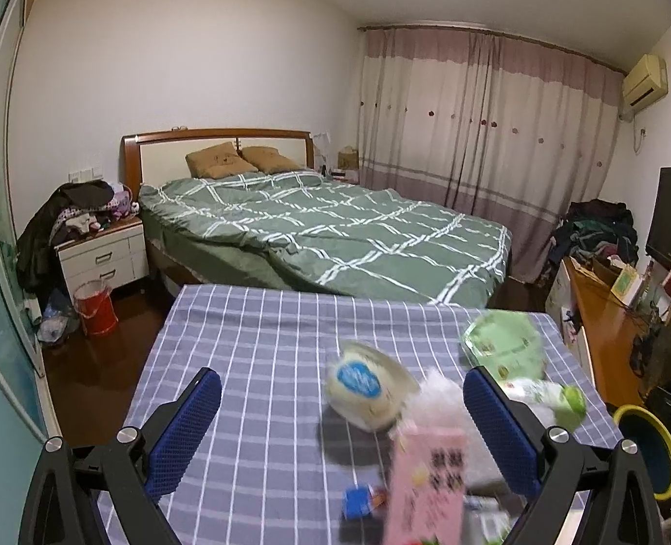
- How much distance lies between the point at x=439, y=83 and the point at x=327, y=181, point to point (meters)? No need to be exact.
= 1.7
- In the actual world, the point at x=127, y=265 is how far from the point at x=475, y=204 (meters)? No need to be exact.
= 3.1
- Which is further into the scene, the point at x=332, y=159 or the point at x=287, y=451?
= point at x=332, y=159
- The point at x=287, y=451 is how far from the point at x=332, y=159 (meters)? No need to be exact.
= 3.6
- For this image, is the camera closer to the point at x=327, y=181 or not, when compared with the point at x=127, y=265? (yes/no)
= no
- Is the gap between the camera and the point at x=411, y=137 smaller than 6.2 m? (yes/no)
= yes
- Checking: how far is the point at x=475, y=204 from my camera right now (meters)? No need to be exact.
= 2.8
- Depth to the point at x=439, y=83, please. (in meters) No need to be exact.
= 2.6
